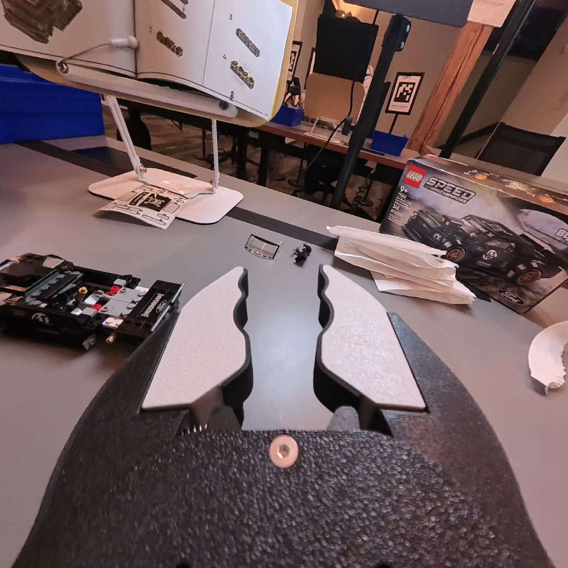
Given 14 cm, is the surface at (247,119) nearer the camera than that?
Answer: No.
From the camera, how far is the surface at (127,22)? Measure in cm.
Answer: It's roughly 27.6 cm from the lens.
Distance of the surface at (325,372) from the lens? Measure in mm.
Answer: That's 70 mm.
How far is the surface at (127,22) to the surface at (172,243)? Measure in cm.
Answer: Roughly 25.4 cm in a straight line.
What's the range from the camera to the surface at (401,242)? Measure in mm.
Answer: I'd say 319 mm.
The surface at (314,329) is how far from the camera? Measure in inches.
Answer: Its depth is about 10.1 in.
